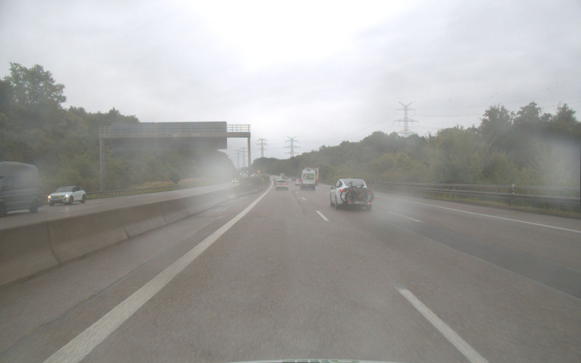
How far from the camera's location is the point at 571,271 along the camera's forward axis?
27.4 ft

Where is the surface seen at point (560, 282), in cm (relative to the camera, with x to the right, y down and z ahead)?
(405, 151, 745)

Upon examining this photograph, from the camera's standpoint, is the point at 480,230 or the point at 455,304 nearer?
the point at 455,304

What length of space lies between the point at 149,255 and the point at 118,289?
3.08 m

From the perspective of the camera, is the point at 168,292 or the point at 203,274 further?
the point at 203,274

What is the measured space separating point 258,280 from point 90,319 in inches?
106

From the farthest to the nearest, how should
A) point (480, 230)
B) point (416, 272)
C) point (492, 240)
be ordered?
point (480, 230), point (492, 240), point (416, 272)

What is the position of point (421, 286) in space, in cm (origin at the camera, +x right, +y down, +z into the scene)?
(183, 150, 713)

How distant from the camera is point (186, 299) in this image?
246 inches

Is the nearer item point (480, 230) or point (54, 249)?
point (54, 249)

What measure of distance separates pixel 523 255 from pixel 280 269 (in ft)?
16.9

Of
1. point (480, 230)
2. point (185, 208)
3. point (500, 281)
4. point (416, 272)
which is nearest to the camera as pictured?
point (500, 281)

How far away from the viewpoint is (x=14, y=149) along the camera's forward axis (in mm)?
76868

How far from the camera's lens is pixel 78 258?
9.35 m

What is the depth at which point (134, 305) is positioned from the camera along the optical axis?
6.03 meters

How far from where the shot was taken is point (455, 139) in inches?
2100

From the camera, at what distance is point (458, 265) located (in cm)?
910

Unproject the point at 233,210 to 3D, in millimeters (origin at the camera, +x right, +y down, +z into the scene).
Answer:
(-3178, 1559, 24983)

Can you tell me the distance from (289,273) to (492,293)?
10.2 ft

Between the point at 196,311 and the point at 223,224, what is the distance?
36.4 ft

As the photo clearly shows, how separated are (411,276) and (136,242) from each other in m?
7.13

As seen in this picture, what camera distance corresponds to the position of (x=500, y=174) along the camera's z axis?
53.7 meters

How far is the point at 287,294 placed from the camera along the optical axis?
6.65 metres
